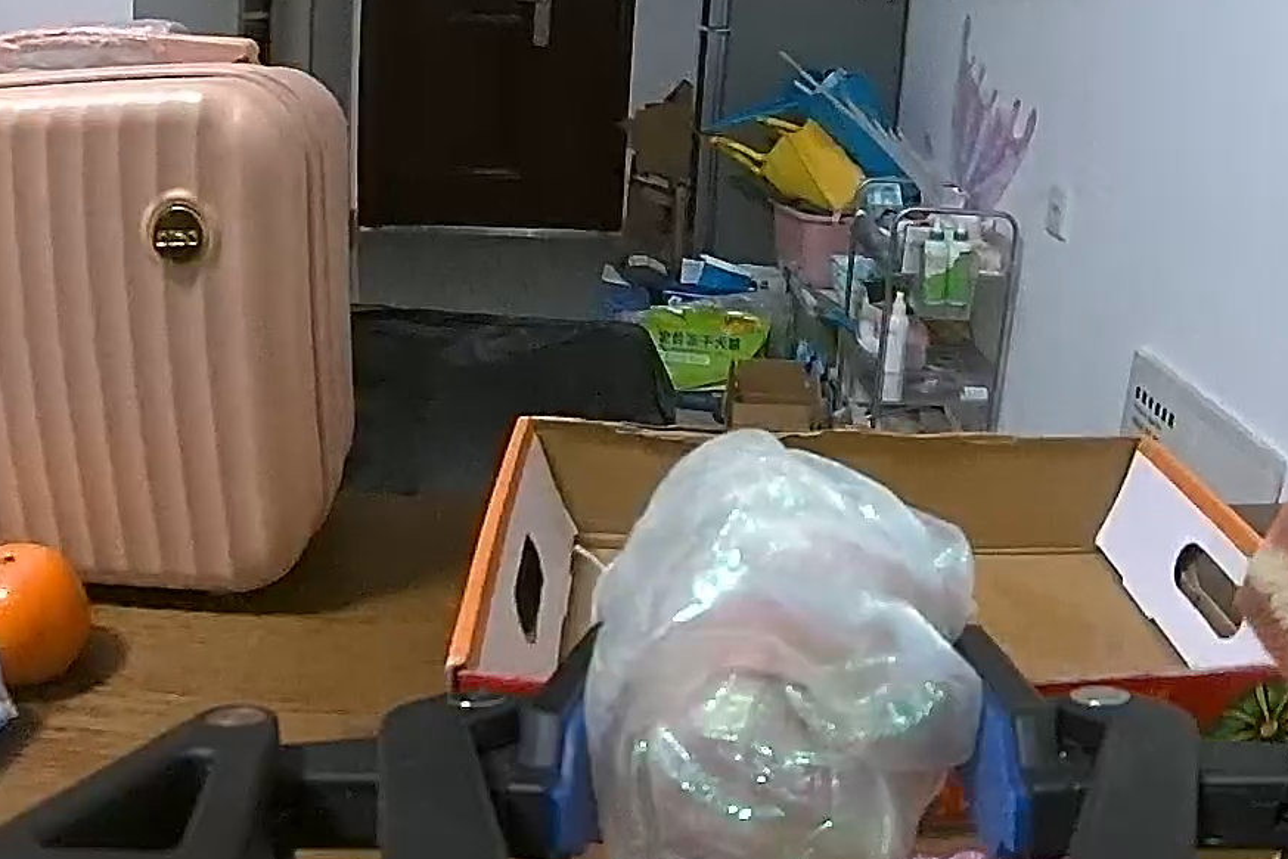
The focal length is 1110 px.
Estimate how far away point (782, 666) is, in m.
0.113
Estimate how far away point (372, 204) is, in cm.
460.4
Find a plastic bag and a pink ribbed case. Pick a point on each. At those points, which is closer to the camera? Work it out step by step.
Plastic bag: at (778, 688), depth ≈ 11.2 cm
Pink ribbed case: at (56, 309), depth ≈ 38.8 cm
Comparison: 11.2 < 38.8
Closer: plastic bag
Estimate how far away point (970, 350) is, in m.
2.138
